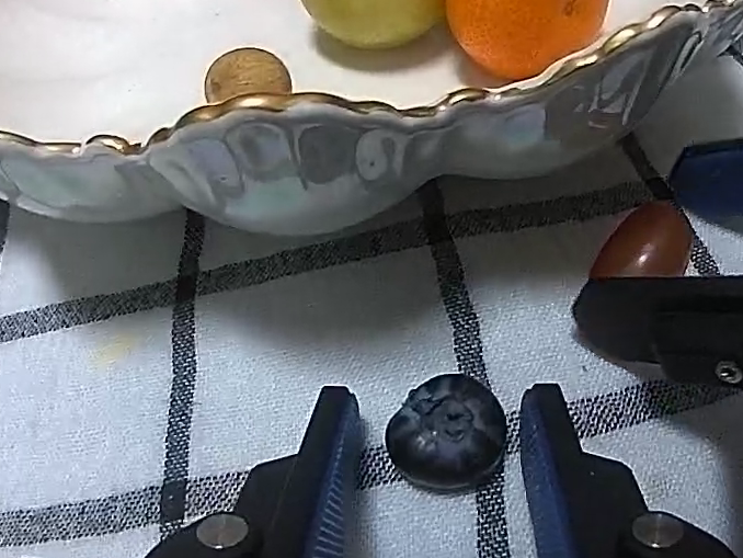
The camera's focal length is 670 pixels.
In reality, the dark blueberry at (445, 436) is 21 mm wide.
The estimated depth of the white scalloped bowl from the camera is 200 mm.
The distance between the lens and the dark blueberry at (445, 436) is 114 mm.
